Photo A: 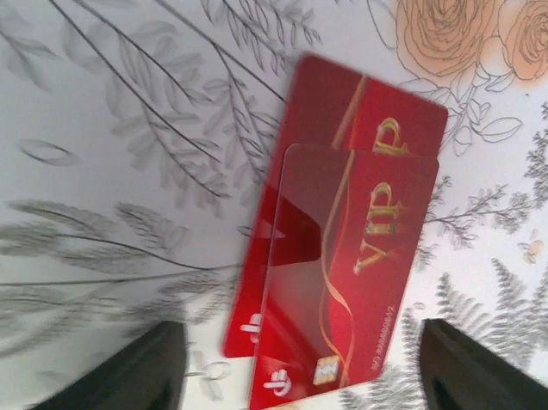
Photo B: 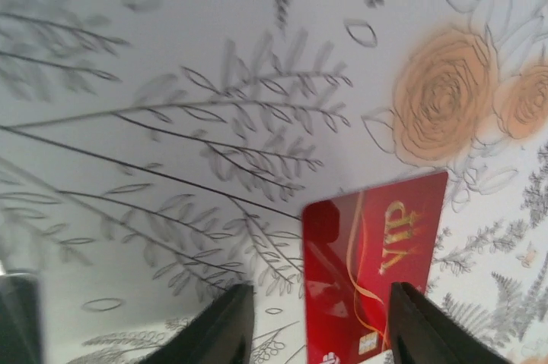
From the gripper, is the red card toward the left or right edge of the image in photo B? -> Right.
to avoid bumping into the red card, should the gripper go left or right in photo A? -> Left.
